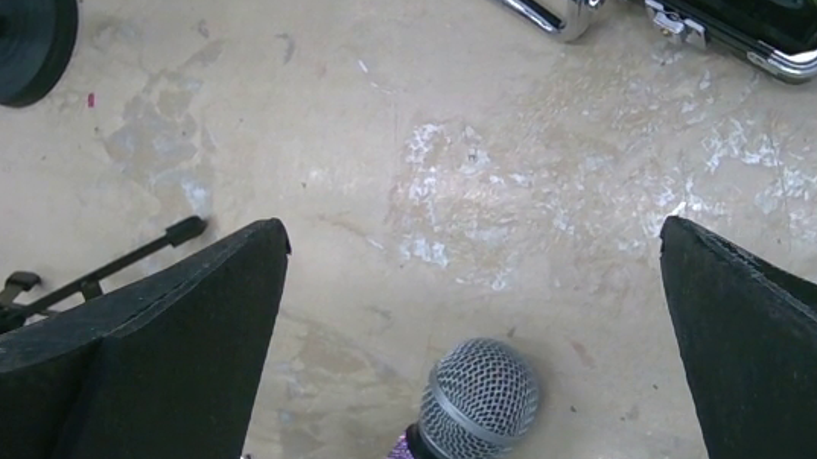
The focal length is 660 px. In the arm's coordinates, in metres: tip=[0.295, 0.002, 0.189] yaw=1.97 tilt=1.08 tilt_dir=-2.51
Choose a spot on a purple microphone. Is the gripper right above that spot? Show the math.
Purple microphone: pixel (469, 429)
Going straight down, the gripper lands at: (618, 285)
Offset right in the image: about -0.054 m
Offset up in the image: about -0.060 m
Image right, in the arm's axes = (cos(yaw), sin(yaw)) = (cos(1.97), sin(1.97)) = (-0.389, 0.921)
Image up, in the arm's axes = (-sin(yaw), cos(yaw)) = (-0.921, -0.389)
Move = offset right * image right + offset up * image up = -0.054 * (-0.389, 0.921) + (-0.060) * (-0.921, -0.389) = (0.076, -0.026) m
Target = tip + move = (0.295, 0.002) + (0.076, -0.026) = (0.371, -0.024) m
Length of the move = sqrt(0.076^2 + (-0.026)^2) = 0.080 m
Lined up (within 0.02 m)? 0.080 >= 0.02, so no
